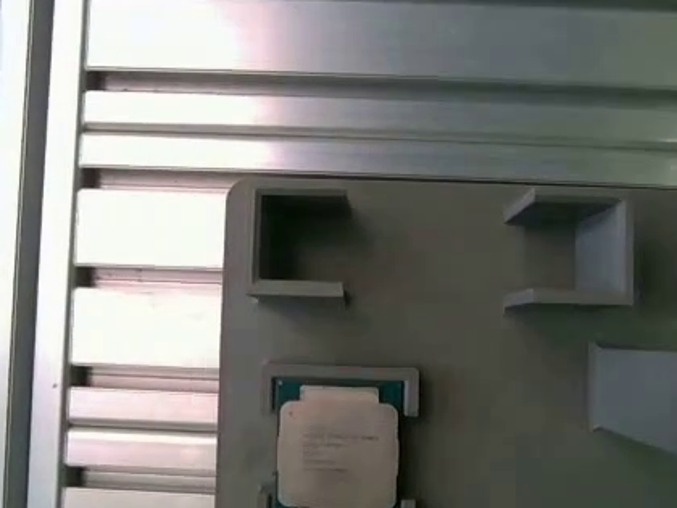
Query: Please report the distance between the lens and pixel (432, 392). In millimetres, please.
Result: Roughly 240 millimetres
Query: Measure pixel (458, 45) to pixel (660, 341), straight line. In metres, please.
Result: Roughly 0.140 metres
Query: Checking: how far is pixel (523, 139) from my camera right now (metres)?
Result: Roughly 0.260 metres
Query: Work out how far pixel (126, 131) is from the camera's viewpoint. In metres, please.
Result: Roughly 0.264 metres
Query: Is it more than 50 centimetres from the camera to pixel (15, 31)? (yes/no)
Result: No
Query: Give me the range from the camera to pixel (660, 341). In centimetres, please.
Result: Roughly 24.2 centimetres
